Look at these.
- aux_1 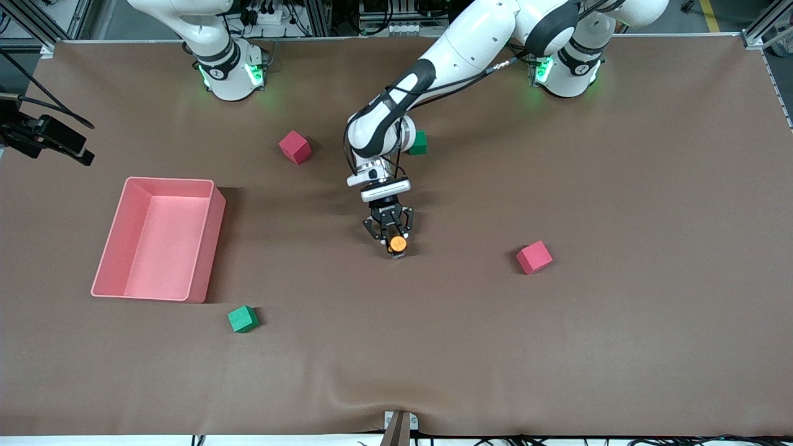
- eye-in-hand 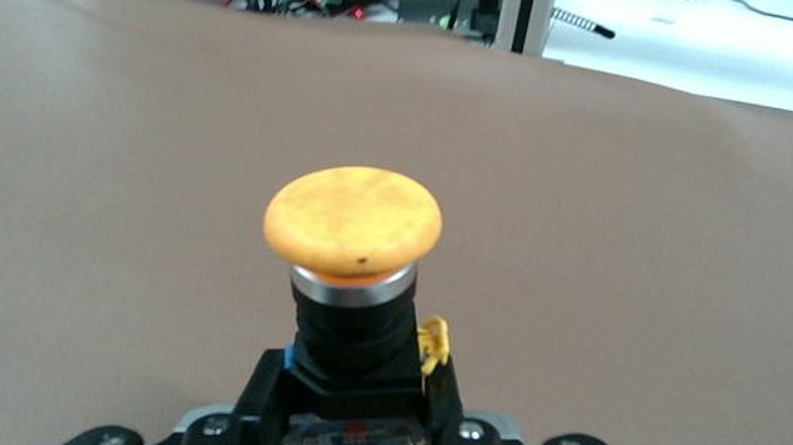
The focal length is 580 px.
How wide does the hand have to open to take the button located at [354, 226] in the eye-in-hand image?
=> Close to 1.5 in.
